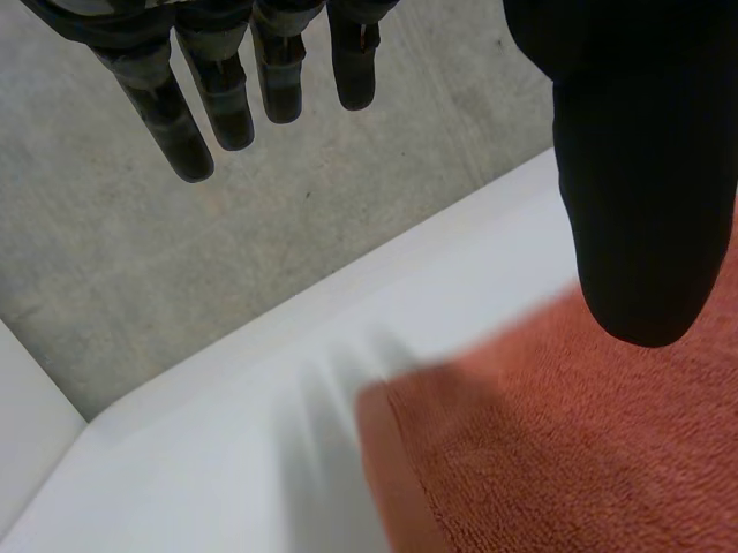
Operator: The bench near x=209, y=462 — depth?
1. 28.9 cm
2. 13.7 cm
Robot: 1
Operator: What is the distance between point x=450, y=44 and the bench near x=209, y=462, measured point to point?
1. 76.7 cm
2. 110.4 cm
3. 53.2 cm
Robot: 3
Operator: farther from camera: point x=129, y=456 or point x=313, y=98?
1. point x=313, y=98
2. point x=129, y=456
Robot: 1
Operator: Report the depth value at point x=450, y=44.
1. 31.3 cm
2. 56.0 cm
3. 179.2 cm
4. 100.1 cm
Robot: 2
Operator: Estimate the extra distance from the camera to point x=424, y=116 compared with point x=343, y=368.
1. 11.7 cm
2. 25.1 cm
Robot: 2
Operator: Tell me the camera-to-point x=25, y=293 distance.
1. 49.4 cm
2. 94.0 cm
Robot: 1
